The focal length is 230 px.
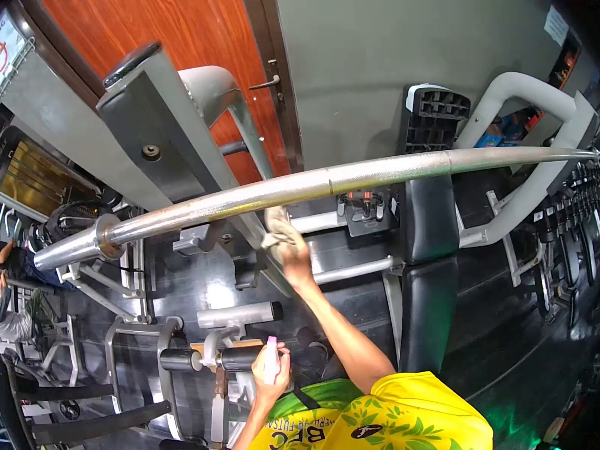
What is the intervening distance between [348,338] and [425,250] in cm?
50.8

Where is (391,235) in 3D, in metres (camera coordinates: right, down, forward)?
(0.558, 0.059, 1.331)

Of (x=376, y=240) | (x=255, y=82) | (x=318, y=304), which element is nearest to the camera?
(x=318, y=304)

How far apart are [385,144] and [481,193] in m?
1.095

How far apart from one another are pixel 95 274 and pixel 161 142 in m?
1.491

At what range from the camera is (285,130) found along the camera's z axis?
0.975m

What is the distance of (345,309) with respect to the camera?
1293mm

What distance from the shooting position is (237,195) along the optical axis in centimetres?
23.1

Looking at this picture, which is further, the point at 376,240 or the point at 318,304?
the point at 376,240

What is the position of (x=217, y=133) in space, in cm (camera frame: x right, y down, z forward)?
(-35.9, -40.9, 91.7)

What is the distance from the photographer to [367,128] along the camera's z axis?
969mm

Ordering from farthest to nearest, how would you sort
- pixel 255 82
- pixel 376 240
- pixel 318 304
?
pixel 376 240 > pixel 255 82 > pixel 318 304

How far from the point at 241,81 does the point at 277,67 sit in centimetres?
14.7

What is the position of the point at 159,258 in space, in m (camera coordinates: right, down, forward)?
(-1.066, 0.251, 1.510)

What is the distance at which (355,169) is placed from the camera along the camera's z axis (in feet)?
0.754

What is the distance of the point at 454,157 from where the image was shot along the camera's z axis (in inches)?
8.77

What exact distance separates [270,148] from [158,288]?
1318 millimetres

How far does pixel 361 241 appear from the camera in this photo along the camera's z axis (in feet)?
4.556

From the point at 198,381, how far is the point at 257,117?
63.11 inches

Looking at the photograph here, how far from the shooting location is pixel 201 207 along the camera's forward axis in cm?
23.4

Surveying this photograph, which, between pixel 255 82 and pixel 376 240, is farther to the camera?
pixel 376 240

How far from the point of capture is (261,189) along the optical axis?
231mm
